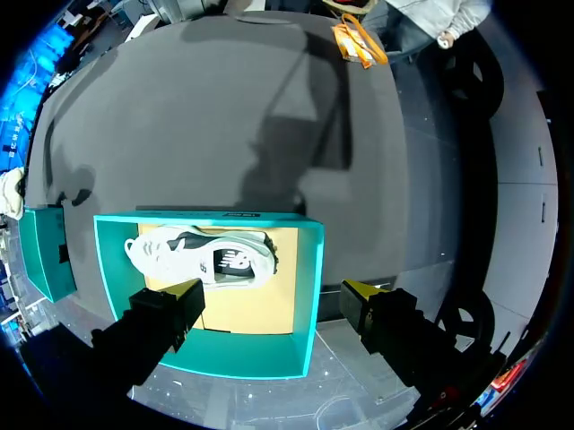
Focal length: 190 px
What is the distance between the camera and the surface at (213, 362)? No need to be exact.
The camera's distance to the surface at (213, 362) comes out to 28 cm.
Depth reading at the surface at (228, 125)? No need to be exact.
The estimated depth of the surface at (228, 125) from the camera is 35 cm.
camera to the surface at (334, 55) distance pls
No need to be exact.
Relative to the camera, the surface at (334, 55) sits at a depth of 35 cm.
If I'm looking through this camera, how far away is the surface at (127, 238)? No need to be exact.
The camera's distance to the surface at (127, 238) comes out to 30 cm.
The surface at (304, 125) is how far from the camera? No need to be exact.
The photo places the surface at (304, 125) at a depth of 36 cm.
The surface at (214, 142) is how far from the camera? No need to be exact.
The surface at (214, 142) is at a depth of 35 cm.
What depth does the camera see the surface at (191, 360) at? No need to be exact.
The surface at (191, 360) lies at roughly 27 cm from the camera.
